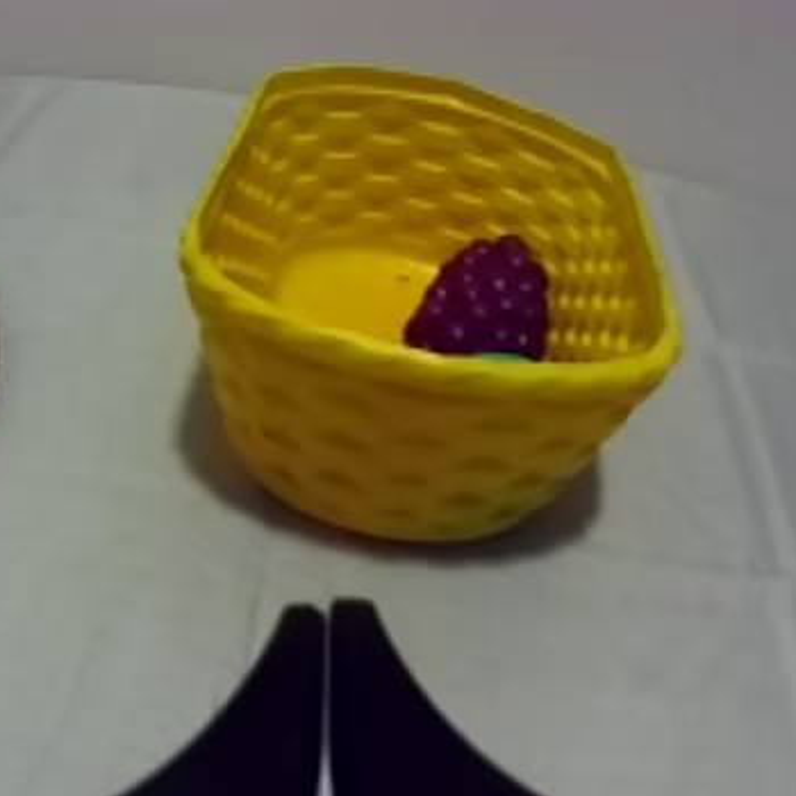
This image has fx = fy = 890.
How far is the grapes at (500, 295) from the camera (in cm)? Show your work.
True size ≈ 5.5 cm
Opposite edges: (426, 290), (547, 299)
Size in pixels = √((547 − 426)² + (299 − 290)²) = 121 px
Depth = focal length × true size / size in pixels = 890 × 5.5 / 121 = 40.5 cm
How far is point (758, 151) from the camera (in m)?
0.618
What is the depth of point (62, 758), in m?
0.256
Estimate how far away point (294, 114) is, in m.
0.402
